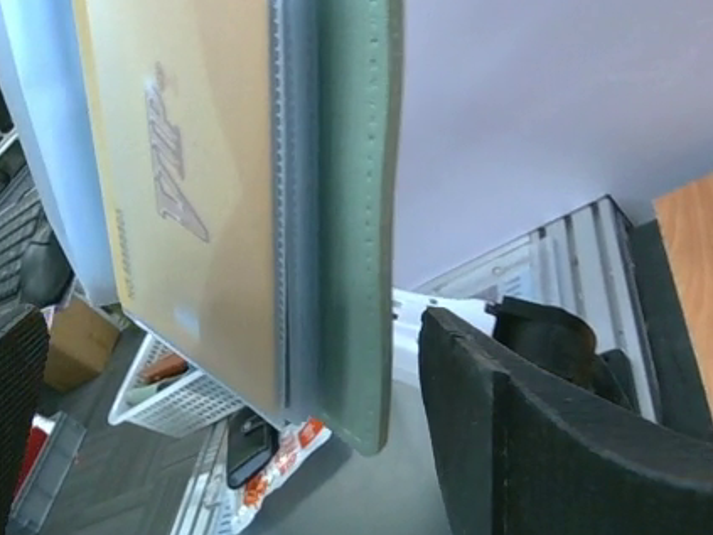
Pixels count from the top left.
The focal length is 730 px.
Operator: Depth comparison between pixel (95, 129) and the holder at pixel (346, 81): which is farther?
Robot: Pixel (95, 129), I'd say.
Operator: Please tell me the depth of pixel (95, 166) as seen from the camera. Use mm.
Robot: The camera is 151 millimeters from pixel (95, 166).
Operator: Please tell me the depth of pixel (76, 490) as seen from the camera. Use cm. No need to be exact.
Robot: Pixel (76, 490) sits about 324 centimeters away.
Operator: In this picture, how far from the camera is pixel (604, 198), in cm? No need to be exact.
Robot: Around 78 centimeters.
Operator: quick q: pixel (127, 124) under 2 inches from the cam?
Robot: no
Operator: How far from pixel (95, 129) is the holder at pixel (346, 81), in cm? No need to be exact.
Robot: Roughly 7 centimeters.
